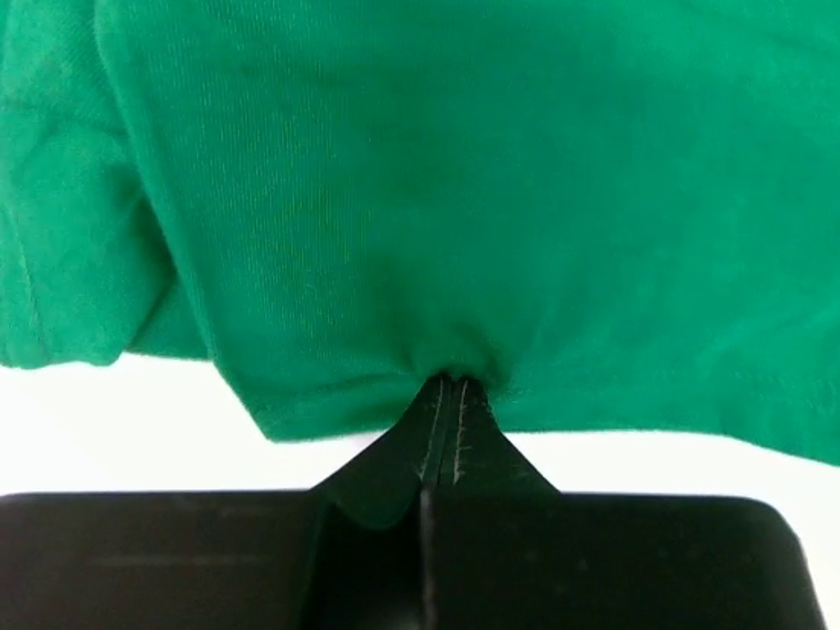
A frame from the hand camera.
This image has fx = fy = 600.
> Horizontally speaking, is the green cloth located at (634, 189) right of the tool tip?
yep
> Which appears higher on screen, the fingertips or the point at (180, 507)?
the fingertips
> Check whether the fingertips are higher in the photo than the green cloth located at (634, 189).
nope
